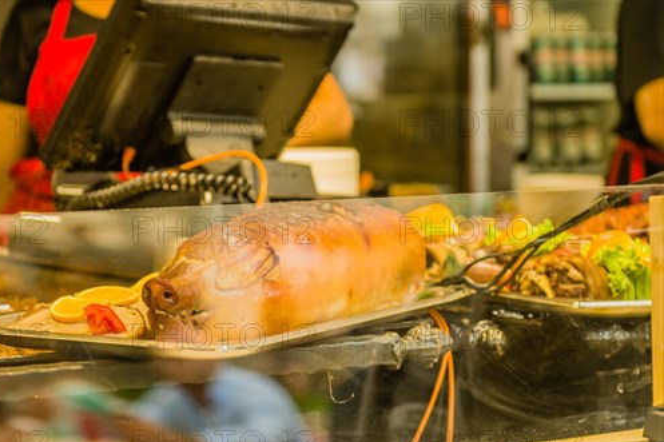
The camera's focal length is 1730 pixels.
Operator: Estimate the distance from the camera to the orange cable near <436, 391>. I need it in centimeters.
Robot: About 186 cm.
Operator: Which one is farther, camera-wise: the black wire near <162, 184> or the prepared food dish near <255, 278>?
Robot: The black wire.
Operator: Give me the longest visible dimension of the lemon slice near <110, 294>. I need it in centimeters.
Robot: About 7 cm.
